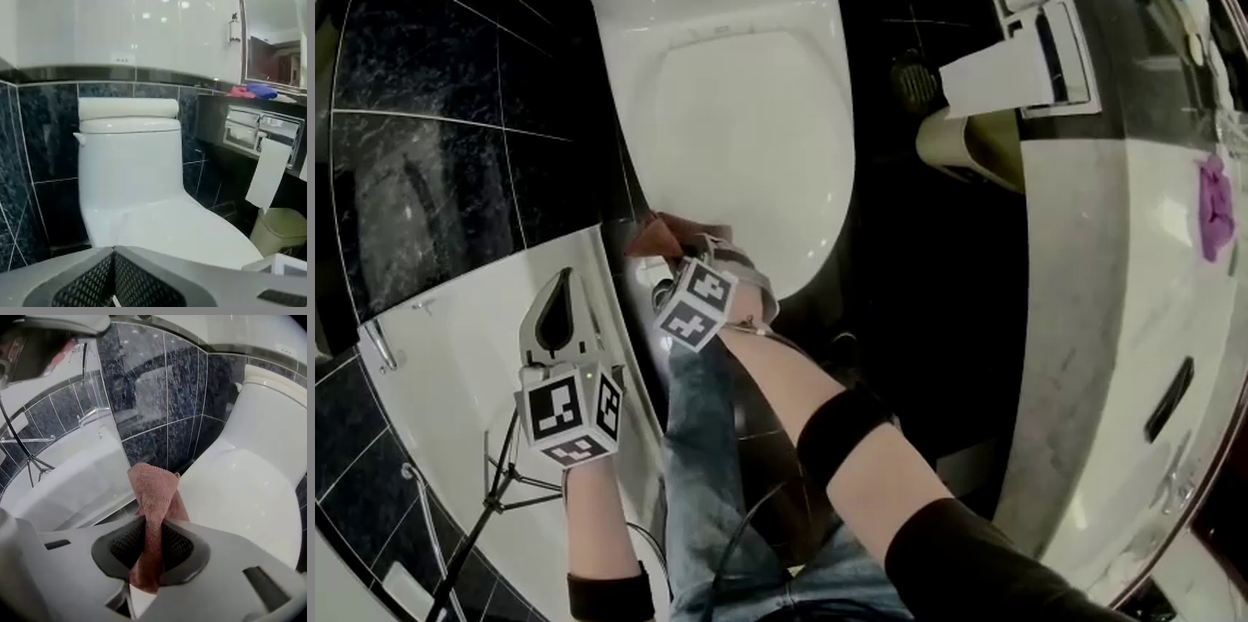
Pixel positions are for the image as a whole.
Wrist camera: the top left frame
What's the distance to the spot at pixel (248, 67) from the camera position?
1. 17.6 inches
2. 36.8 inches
2. 36.8 inches
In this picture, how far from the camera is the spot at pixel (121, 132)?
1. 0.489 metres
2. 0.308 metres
1. 0.489 metres
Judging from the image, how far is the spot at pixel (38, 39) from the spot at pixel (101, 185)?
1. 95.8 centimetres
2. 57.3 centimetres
2. 57.3 centimetres
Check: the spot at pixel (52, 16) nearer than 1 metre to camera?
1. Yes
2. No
1. Yes
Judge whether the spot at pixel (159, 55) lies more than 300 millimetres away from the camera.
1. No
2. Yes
2. Yes
